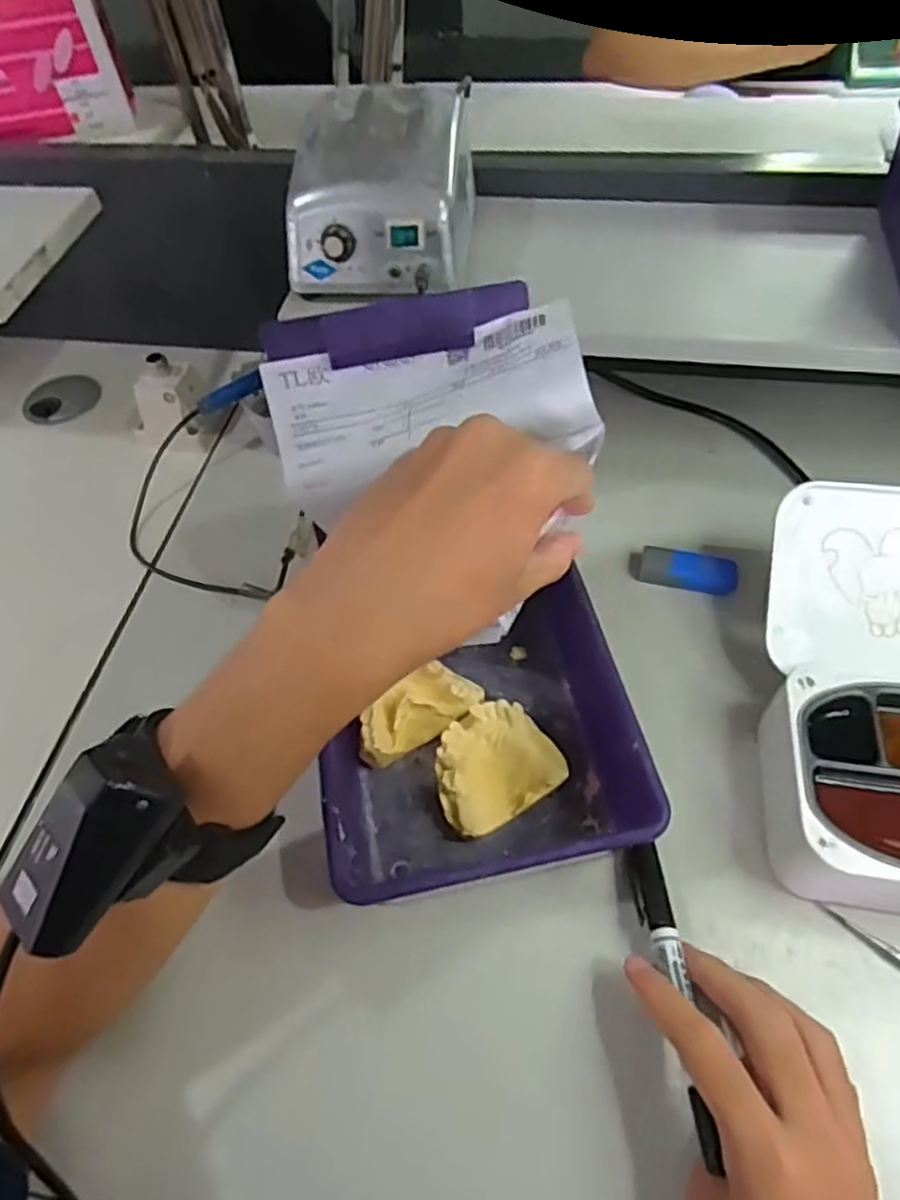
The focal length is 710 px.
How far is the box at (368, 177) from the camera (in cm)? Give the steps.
Endpoints: (377, 85), (377, 296)
Physical span ~ 12.8 cm
Span in the image = 296 - 85 = 211 px
Distance = focal length * physical span / span in the image = 710 * 12.8 / 211 = 43.1 cm
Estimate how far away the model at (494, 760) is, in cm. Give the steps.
Endpoints: (444, 817), (552, 741)
Physical span ~ 7.2 cm
Span in the image = sqrt((552 - 444)**2 + (817 - 741)**2) = 132 px
Distance = focal length * physical span / span in the image = 710 * 7.2 / 132 = 38.7 cm
